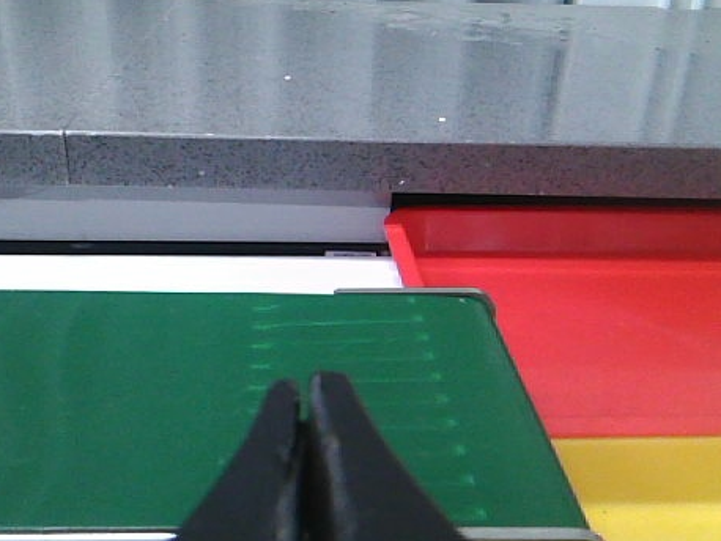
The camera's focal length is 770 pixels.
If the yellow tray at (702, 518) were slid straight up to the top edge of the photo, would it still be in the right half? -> yes
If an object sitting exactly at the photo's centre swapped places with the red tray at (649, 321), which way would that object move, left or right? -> right
